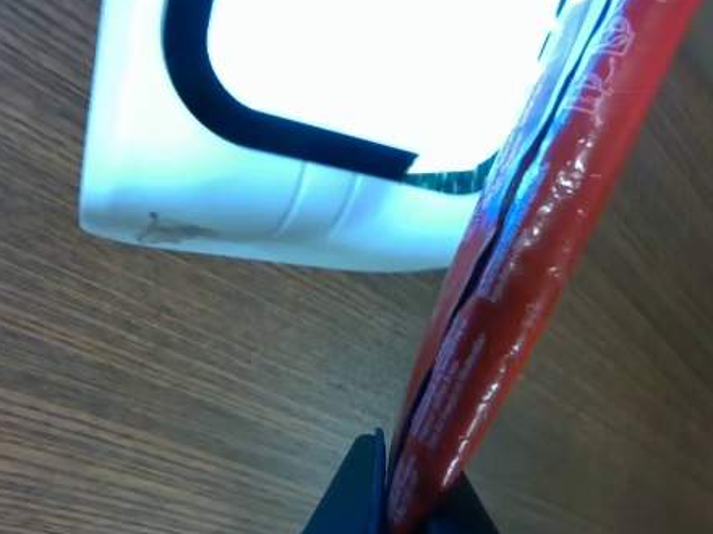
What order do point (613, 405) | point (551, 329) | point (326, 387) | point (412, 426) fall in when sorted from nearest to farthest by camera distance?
1. point (412, 426)
2. point (326, 387)
3. point (551, 329)
4. point (613, 405)

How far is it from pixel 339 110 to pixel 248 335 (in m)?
0.09

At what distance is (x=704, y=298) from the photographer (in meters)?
0.28

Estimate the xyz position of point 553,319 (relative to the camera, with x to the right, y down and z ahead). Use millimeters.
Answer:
(86, 23, 223)

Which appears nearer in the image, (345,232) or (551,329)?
(345,232)

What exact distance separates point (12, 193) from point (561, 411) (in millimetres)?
219

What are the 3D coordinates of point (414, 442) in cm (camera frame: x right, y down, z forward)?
(0.7, 2.2, 6.5)

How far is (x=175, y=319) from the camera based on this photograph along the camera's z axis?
6.04 inches

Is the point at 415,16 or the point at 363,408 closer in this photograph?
the point at 415,16

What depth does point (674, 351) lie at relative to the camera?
26.8 cm

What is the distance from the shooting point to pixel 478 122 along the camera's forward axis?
105 millimetres

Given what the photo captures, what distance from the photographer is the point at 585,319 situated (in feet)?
0.76

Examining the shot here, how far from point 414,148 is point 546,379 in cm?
15.9

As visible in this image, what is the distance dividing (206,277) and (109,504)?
6.8 centimetres

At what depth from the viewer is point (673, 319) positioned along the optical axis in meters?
0.26

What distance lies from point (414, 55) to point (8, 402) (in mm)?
128

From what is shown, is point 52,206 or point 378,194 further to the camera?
point 52,206

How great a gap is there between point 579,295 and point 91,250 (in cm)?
19.1

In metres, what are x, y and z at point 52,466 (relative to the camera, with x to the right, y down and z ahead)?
(-0.079, 0.053, 0.144)

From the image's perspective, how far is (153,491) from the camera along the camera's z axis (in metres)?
0.16

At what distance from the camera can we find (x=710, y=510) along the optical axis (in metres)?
0.30

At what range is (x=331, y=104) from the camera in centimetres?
9.6

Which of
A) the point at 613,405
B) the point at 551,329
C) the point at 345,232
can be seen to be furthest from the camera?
the point at 613,405
